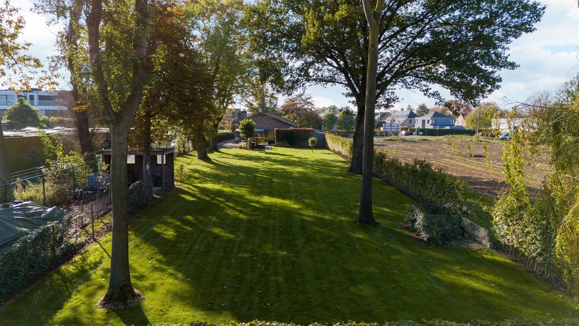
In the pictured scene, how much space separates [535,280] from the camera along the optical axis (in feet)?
28.1

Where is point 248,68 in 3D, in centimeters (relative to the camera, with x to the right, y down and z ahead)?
(-386, -896, 3291)

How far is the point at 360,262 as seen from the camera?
9.91 meters

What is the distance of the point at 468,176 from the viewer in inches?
963

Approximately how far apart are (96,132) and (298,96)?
51561 millimetres

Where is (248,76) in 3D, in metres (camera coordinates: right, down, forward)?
(-3.90, -8.21, 33.00)

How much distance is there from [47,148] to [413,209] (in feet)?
56.4

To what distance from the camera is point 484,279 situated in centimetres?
862

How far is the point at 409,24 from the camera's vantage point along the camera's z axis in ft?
67.5

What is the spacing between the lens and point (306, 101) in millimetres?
74688

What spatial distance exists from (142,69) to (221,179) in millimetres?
15721

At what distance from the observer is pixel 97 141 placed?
2744cm

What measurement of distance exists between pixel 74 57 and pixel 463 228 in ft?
41.9

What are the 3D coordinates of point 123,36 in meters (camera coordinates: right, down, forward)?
(-3.63, -2.76, 7.64)

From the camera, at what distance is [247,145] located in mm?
45406

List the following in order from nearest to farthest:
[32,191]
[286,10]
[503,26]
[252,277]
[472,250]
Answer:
[252,277]
[472,250]
[32,191]
[503,26]
[286,10]

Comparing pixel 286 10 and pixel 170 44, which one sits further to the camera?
pixel 286 10

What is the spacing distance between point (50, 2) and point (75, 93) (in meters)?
12.2

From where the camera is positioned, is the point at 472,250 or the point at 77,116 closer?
the point at 472,250

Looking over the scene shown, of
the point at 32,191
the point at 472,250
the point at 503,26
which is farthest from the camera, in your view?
the point at 503,26

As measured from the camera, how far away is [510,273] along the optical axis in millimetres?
8977

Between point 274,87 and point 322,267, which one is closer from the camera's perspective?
point 322,267

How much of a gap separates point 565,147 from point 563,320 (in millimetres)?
3201
